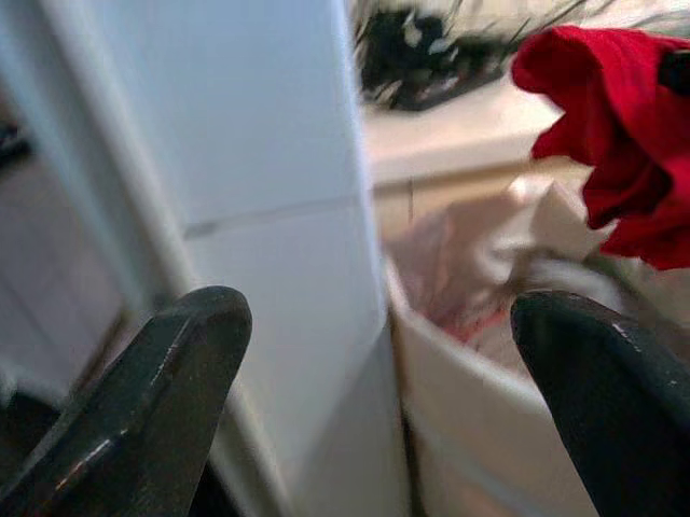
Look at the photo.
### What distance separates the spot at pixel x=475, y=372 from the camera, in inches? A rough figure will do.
11

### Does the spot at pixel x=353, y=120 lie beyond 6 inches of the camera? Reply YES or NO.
YES

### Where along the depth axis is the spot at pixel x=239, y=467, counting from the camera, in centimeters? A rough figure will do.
36

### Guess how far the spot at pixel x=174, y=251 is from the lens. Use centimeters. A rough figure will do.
26

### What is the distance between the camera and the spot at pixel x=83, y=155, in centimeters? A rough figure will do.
22

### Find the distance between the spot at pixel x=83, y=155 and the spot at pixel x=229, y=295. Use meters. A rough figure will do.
0.18

